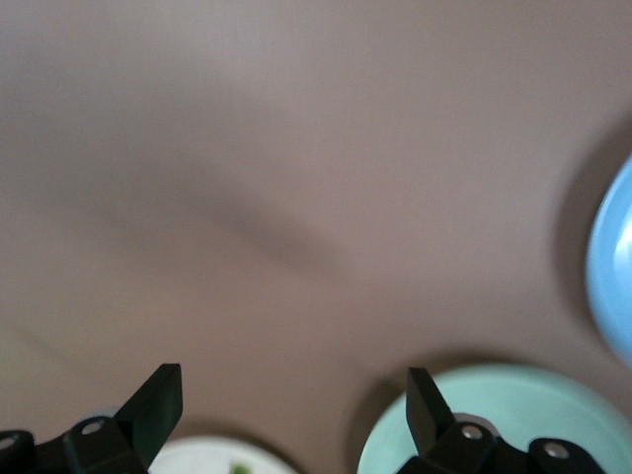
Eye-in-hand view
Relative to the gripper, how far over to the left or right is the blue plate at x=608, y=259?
Close to 20 cm right.
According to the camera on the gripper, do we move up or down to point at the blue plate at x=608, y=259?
Shift up.
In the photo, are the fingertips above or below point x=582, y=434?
The fingertips appear above point x=582, y=434 in the photo.
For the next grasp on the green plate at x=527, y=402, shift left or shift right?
Right, no doubt.
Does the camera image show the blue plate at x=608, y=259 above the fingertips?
Yes.
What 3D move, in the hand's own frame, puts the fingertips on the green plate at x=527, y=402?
Shift 16 cm right, 6 cm down and 10 cm forward.
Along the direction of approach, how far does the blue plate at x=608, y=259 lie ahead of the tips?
Close to 9 cm.
